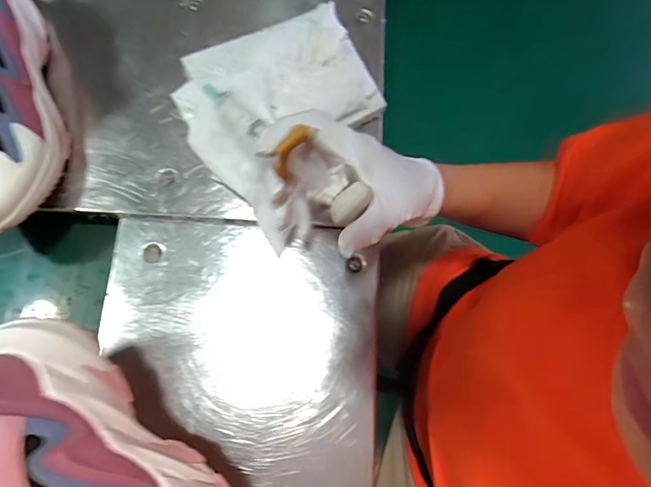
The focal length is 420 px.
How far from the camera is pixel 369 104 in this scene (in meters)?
0.399

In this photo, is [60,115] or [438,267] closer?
[60,115]

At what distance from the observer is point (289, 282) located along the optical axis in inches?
15.24

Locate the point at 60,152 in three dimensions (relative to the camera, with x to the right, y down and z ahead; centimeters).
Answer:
(-24.1, -8.2, 37.8)

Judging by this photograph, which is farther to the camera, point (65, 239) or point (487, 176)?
point (65, 239)

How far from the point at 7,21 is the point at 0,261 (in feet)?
0.714

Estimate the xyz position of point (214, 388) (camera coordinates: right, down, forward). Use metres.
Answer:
(-0.094, 0.122, 0.352)

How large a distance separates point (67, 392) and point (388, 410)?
0.381 metres

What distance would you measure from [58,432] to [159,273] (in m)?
0.157

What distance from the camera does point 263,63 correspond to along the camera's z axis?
15.37 inches

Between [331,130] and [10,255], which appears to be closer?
[331,130]

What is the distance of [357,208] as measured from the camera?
0.273 m

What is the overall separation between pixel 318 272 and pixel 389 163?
0.126 metres

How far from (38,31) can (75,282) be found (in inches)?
9.64

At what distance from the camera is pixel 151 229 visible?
377 mm

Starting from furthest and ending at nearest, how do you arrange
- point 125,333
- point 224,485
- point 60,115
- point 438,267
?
1. point 438,267
2. point 60,115
3. point 125,333
4. point 224,485

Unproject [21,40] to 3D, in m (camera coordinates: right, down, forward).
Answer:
(-0.270, -0.180, 0.370)

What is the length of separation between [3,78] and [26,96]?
1.9 cm

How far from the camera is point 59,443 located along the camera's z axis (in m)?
0.228

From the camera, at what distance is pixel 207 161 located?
1.227 ft

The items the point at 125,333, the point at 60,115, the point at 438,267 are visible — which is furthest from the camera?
the point at 438,267

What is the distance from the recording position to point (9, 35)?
35.8 cm

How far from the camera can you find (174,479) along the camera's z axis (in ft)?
0.859
